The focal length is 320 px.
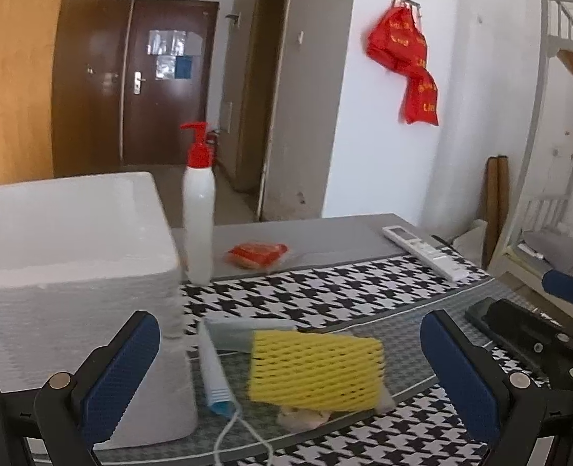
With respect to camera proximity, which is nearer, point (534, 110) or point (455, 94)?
point (534, 110)

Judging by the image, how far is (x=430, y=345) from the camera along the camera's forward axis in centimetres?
9.8

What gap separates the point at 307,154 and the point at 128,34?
2853 mm

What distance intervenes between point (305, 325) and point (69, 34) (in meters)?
1.57

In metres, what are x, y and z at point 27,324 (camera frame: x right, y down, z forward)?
(-0.124, 0.046, 0.109)

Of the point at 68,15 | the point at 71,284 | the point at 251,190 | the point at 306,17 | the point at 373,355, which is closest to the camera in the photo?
the point at 71,284

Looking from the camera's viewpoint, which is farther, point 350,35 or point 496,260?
point 496,260

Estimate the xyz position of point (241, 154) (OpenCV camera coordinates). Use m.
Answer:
(-0.417, -0.717, 2.816)

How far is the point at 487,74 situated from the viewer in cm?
158.2

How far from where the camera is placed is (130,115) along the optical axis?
318.5cm

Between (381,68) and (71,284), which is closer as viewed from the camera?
(71,284)

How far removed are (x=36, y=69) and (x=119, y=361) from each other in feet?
4.67

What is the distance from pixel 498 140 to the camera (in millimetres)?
1869

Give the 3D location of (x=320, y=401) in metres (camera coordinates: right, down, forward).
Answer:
(0.026, 0.130, 0.218)

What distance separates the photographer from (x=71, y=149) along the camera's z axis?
1.33 m

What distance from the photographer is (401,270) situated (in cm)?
48.4

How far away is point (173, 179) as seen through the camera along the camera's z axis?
3.14 metres

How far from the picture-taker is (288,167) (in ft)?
6.22

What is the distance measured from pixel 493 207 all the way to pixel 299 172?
151.4cm

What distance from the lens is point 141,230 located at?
6.64 inches

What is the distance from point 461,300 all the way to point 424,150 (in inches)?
56.81

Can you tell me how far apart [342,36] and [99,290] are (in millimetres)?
1498

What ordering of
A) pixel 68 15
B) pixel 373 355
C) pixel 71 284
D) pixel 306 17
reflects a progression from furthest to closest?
pixel 306 17 → pixel 68 15 → pixel 373 355 → pixel 71 284
